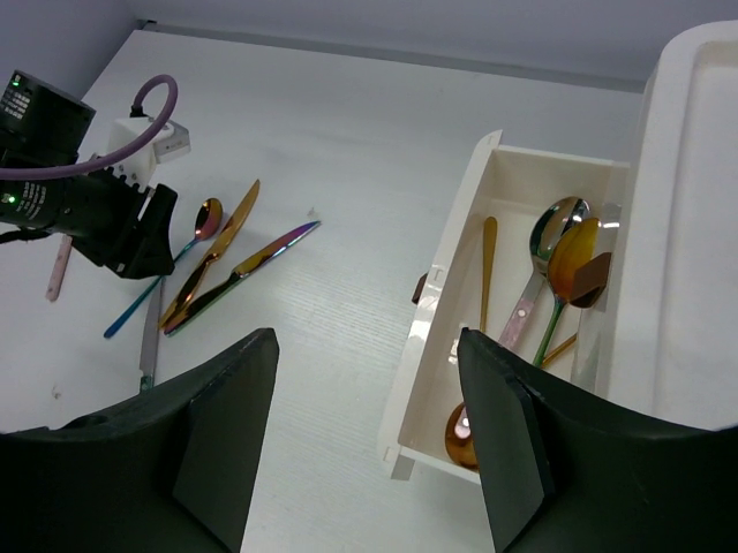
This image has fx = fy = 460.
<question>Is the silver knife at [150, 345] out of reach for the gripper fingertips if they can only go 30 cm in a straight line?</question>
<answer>Yes</answer>
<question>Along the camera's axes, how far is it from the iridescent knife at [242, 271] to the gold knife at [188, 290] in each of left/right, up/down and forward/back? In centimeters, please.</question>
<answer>6.5 cm left, 2.3 cm down, 0.4 cm forward</answer>
